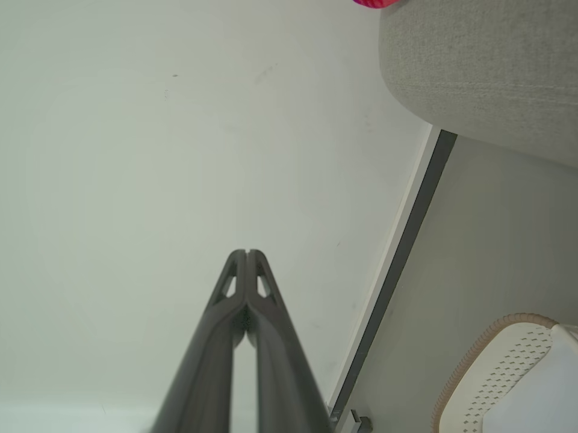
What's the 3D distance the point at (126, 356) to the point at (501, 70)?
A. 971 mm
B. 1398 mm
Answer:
A
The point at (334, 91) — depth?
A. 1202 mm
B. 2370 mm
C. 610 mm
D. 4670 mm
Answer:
C
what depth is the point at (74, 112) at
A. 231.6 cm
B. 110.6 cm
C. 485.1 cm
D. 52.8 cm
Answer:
D
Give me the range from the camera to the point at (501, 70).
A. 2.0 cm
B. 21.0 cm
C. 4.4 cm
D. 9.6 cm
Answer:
B
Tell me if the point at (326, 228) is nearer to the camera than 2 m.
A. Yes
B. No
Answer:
A
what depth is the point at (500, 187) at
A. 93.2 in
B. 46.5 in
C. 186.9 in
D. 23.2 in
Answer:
D
